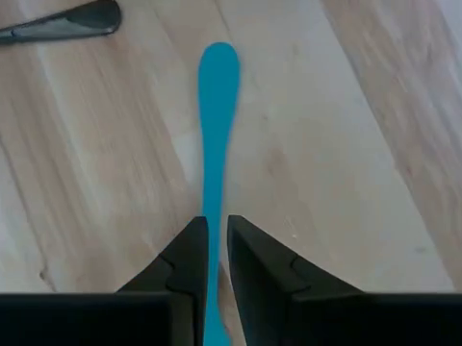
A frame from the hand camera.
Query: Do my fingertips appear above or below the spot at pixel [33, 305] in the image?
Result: The fingertips appear above the spot at pixel [33, 305] in the image.
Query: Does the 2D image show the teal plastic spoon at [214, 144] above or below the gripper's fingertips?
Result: The teal plastic spoon at [214, 144] appears above the gripper's fingertips in the 2D image.
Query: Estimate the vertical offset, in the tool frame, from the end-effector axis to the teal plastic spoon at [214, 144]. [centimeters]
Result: You'd move 2 centimeters up.
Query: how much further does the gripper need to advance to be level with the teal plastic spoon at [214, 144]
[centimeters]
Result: Around 4 centimeters to go.
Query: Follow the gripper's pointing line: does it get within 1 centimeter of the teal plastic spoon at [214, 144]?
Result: no
